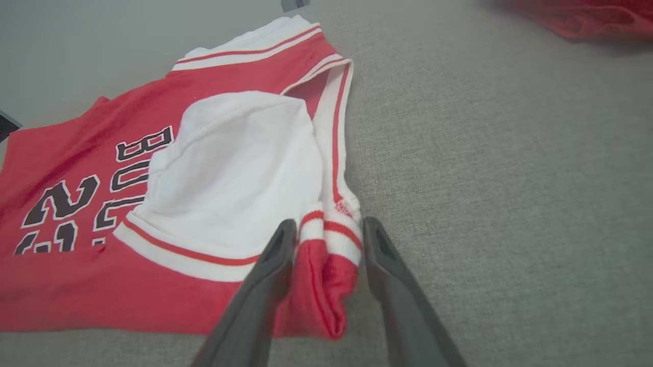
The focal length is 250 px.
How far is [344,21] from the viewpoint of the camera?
0.807 feet

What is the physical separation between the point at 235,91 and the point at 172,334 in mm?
182

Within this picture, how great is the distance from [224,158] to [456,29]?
0.650 feet

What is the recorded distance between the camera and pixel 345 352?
104 mm

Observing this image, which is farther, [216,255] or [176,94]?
[176,94]

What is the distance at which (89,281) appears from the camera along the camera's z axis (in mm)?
141

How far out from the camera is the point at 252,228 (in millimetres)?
135

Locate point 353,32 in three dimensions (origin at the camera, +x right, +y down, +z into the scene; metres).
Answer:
(0.024, -0.157, 0.225)

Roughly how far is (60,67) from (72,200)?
2.662ft

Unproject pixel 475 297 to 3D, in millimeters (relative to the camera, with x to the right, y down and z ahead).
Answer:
(61, 38, 101)

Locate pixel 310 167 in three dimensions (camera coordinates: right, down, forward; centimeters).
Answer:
(-0.9, -2.0, 13.8)

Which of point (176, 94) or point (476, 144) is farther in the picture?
point (176, 94)

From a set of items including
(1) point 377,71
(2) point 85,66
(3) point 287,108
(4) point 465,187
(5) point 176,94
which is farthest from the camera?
(2) point 85,66

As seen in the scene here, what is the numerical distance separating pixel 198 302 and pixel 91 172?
18.3cm

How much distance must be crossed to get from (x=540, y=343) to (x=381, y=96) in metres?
0.15

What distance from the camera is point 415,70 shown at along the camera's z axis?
0.17 meters

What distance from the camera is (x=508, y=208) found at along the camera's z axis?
0.373 feet

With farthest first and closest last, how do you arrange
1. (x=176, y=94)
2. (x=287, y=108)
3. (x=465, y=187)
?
(x=176, y=94), (x=287, y=108), (x=465, y=187)

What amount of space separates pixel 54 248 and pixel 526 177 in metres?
0.30

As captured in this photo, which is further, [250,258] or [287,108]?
[287,108]

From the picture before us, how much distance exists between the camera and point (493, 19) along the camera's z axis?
0.611 ft

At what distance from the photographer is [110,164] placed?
0.21 m

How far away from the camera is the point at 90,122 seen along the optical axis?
0.25 meters
